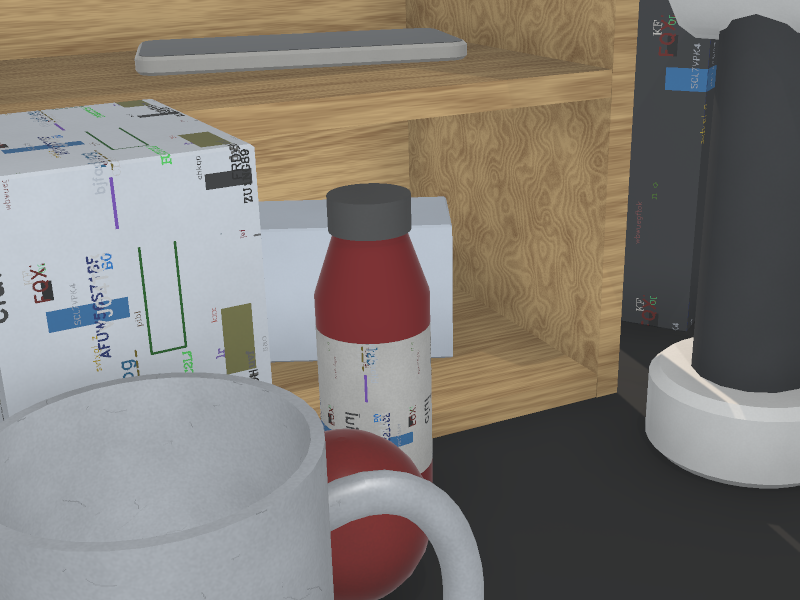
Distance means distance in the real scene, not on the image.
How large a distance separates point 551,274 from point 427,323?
0.457 ft

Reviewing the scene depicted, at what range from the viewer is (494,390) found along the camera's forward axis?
0.456 meters

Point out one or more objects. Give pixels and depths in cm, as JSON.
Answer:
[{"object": "bottle", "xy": [375, 322], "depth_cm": 35.3}]

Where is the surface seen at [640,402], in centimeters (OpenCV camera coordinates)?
(11.1, 4.7, 46.7)

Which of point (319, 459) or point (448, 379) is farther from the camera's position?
point (448, 379)

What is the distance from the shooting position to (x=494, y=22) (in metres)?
0.498

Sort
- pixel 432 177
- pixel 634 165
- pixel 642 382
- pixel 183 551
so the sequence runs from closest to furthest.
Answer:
pixel 183 551, pixel 642 382, pixel 634 165, pixel 432 177

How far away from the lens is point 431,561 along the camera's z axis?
355 mm

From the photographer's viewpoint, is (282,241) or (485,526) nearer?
(485,526)

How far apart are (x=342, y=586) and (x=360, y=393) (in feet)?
0.250

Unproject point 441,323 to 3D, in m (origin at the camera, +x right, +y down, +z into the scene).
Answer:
(0.020, 0.011, 0.484)

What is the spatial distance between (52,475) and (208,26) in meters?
0.355

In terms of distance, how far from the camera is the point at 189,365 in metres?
0.259

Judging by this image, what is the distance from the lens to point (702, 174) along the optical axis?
519 millimetres

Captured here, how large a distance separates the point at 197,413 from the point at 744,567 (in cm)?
20.5

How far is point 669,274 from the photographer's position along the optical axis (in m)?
0.538

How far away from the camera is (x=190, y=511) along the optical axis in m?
0.259

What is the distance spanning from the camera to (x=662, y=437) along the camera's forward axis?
41.3 centimetres
